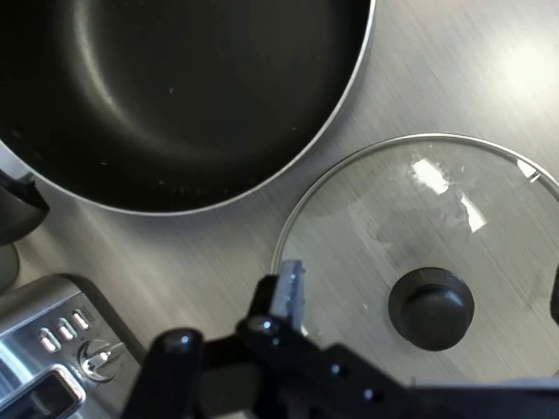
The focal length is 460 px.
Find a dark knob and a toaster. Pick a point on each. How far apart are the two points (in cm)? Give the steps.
Dark knob: pixel (432, 306), depth ≈ 30.4 cm
Toaster: pixel (41, 353), depth ≈ 32.2 cm
Difference in the image plane ≈ 27.3 cm
Depth difference = 32.2 − 30.4 = 1.8 cm
Straight-line distance = √(difference in the image plane² + depth difference²) = √(27.3² + 1.8²) = 27.4 cm
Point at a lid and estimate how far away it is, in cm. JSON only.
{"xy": [435, 228], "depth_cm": 35.8}
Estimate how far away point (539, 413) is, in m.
0.089
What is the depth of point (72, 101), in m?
0.354
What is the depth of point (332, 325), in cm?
38.4
